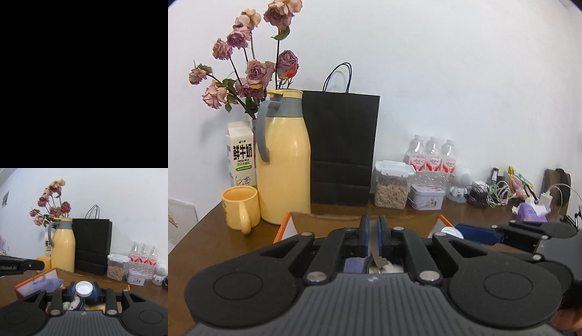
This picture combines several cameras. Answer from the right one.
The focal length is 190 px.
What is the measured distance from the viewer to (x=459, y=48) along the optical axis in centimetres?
58.6

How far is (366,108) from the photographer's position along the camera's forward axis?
0.511 m

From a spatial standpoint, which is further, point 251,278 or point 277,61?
point 277,61

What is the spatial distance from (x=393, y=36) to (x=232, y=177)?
2.261ft

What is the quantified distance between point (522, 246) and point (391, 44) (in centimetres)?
67.6

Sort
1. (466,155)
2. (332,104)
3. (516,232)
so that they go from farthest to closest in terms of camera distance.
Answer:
(466,155), (332,104), (516,232)

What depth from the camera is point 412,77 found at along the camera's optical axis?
1.992 ft

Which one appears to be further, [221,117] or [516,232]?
[221,117]

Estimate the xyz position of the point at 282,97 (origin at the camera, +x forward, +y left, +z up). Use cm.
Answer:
(36.6, 19.9, 16.5)

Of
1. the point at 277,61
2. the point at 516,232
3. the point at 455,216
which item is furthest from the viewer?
the point at 455,216

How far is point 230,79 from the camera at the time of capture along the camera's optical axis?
1.303 ft

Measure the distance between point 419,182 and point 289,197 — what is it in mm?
428

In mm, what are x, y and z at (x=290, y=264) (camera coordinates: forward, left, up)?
(64, 32, -35)

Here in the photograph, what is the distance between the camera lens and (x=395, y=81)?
0.606 meters

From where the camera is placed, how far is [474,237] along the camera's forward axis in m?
0.184

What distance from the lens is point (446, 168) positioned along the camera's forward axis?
26.14 inches

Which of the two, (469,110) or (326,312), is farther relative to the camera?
(469,110)

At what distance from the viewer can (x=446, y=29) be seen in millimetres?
557

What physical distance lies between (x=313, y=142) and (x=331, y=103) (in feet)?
0.399

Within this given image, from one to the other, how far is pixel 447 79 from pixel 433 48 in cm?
12.7

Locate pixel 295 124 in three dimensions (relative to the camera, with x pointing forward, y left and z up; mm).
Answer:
(394, 175, 107)

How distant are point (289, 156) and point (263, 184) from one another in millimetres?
92

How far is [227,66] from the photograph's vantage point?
49.0 cm
